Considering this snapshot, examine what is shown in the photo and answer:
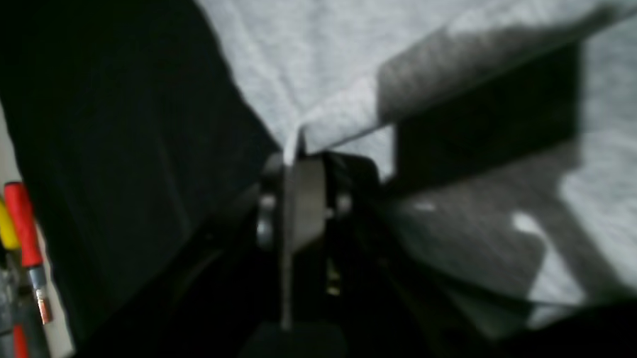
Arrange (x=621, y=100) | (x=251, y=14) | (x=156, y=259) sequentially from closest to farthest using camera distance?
1. (x=621, y=100)
2. (x=251, y=14)
3. (x=156, y=259)

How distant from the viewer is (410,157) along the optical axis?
0.423 feet

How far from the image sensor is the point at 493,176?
12.0cm

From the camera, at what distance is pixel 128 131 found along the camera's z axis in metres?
0.248

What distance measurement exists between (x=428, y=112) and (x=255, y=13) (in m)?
0.092

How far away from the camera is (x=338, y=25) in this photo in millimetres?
147

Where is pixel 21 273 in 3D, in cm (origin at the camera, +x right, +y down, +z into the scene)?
(-29.8, 9.5, 36.6)

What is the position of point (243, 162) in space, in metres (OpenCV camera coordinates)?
(-0.036, -0.007, 0.184)

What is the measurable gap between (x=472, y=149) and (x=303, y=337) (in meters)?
0.109

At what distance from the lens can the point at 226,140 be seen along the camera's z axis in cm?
19.0

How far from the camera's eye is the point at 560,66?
106 millimetres

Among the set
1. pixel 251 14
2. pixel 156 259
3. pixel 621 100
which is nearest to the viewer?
pixel 621 100

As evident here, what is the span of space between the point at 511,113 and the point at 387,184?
42mm

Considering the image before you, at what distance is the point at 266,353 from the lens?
0.186 metres

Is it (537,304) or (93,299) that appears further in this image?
(93,299)

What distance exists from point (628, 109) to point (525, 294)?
0.186 ft

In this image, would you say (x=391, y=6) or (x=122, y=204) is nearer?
(x=391, y=6)

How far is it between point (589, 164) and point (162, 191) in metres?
0.207

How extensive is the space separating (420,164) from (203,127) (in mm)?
120

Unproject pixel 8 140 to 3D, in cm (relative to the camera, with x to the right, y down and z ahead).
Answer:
(-31.1, -3.8, 37.5)

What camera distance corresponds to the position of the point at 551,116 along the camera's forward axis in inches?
4.34

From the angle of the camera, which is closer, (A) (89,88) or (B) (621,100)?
(B) (621,100)

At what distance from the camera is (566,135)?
0.356 feet
